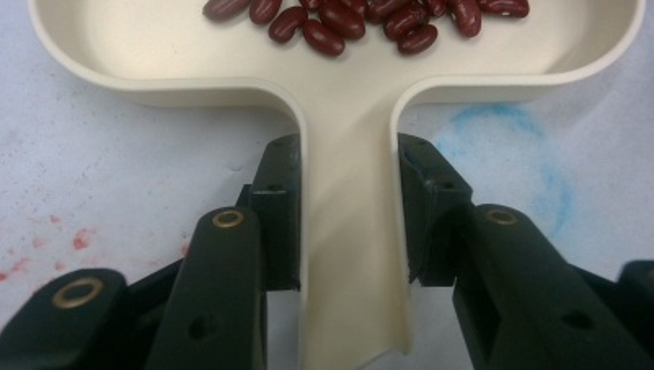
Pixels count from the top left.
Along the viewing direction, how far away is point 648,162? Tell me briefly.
Point 648,162 sits about 11.4 centimeters away.
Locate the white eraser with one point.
This photo doesn't show any white eraser.
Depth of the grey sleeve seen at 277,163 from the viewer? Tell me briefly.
This image doesn't seem to have a grey sleeve in it.
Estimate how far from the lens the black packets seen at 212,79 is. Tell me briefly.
I can't see the black packets here.
